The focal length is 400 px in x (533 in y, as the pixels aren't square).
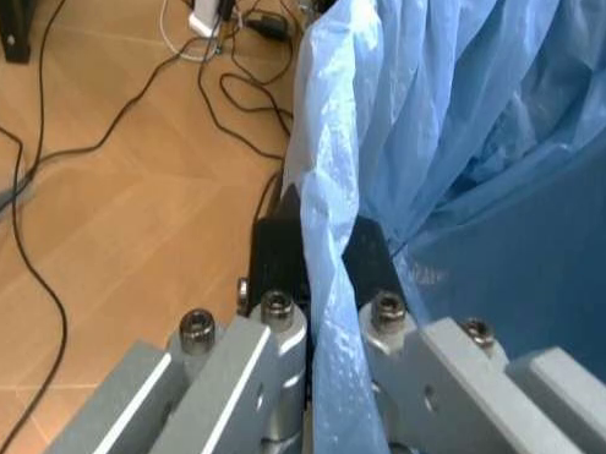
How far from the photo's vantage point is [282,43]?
1.327m

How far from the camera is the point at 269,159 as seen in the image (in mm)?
1090

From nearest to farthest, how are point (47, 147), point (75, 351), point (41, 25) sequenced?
point (75, 351) < point (47, 147) < point (41, 25)

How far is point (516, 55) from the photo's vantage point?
171mm

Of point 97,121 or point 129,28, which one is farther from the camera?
point 129,28

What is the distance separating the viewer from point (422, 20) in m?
0.142

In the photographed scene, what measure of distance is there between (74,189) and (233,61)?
56.1 centimetres

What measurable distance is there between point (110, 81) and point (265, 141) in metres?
0.439

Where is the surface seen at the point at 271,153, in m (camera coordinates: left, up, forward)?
(0.089, 0.153, 1.100)

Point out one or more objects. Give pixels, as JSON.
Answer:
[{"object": "blue bag", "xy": [478, 96]}]

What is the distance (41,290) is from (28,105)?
0.397m

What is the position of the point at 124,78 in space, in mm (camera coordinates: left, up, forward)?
(495, 308, 1059)

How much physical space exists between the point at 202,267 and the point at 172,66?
50.8cm

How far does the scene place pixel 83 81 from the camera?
39.95 inches

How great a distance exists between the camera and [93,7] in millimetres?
1143

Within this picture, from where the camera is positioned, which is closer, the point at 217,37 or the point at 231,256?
the point at 231,256

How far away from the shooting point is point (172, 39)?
1.179 metres

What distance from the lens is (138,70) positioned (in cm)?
108.6
